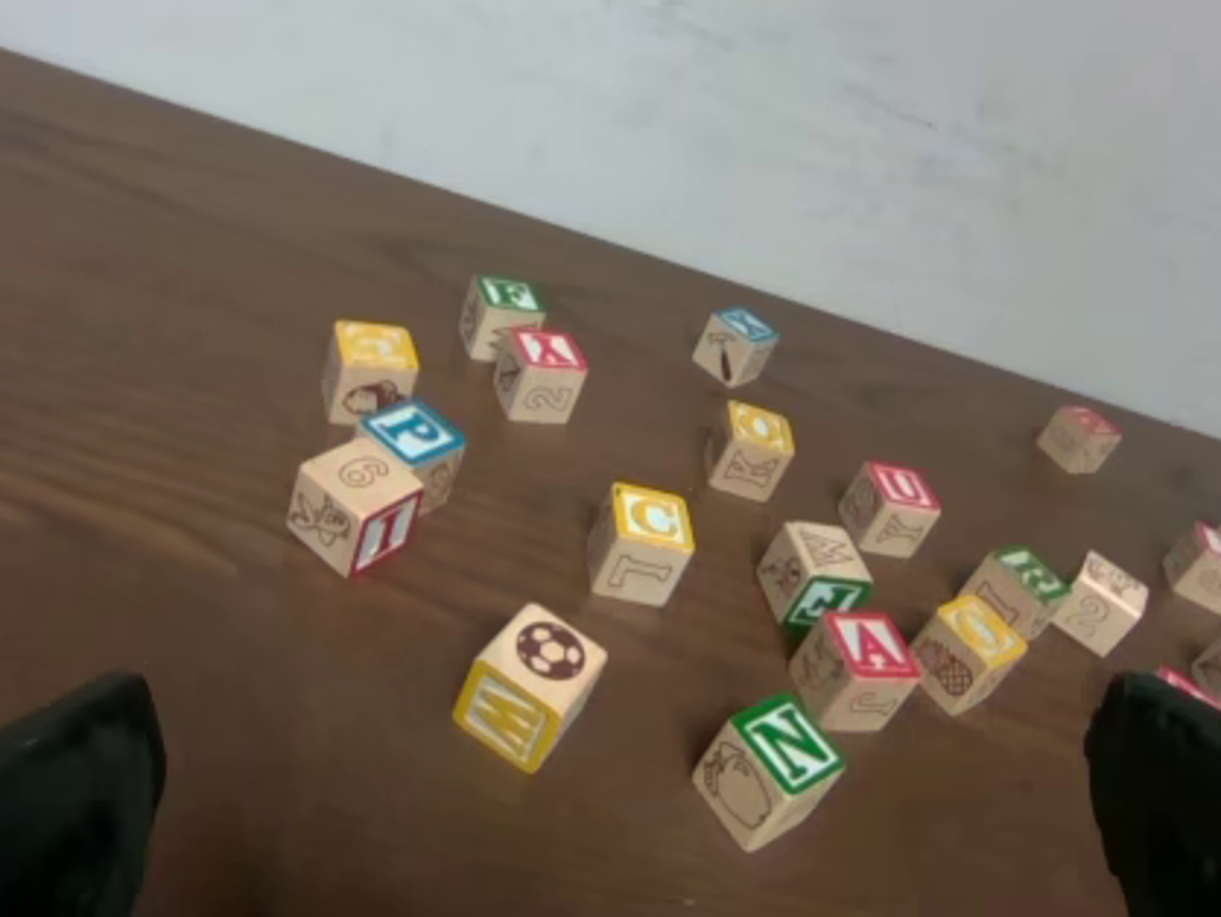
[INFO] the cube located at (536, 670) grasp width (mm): 33
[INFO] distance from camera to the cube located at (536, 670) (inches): 11
